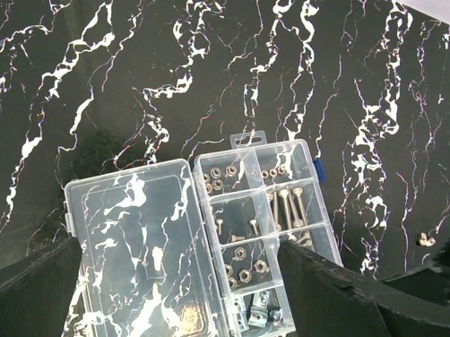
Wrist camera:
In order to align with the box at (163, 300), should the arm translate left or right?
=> Going by the photo, left.
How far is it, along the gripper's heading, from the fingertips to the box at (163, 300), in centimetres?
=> I'd say 8.2 centimetres.
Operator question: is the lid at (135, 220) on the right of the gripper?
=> No
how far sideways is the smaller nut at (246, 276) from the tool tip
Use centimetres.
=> Approximately 7.0 centimetres to the right.
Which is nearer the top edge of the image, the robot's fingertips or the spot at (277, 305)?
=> The robot's fingertips are nearer the top of the image than the spot at (277, 305).
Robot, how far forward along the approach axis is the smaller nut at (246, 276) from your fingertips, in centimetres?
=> 11.2 centimetres or so.
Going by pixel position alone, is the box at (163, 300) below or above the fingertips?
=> In the picture, the box at (163, 300) is below the fingertips.
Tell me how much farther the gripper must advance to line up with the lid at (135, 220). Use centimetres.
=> That'd be 15.4 centimetres.
